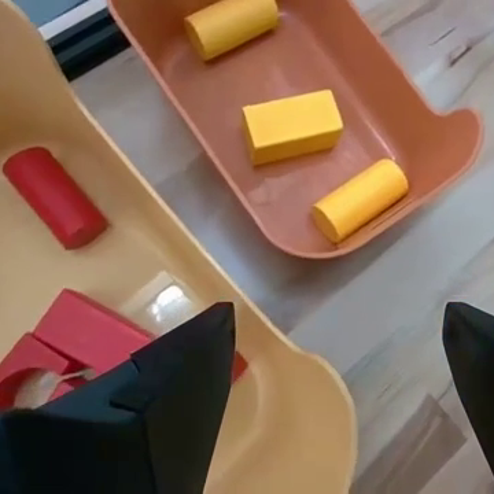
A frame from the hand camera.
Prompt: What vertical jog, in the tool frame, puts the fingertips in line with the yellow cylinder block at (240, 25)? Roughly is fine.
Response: up by 0.10 meters

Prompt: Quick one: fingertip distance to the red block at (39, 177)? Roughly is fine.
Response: 0.22 meters

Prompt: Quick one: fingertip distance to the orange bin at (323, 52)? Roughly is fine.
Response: 0.27 meters

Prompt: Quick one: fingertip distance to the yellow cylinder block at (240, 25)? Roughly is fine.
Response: 0.26 meters

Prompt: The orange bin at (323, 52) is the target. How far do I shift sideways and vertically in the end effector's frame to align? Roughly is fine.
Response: right by 0.01 meters and up by 0.08 meters

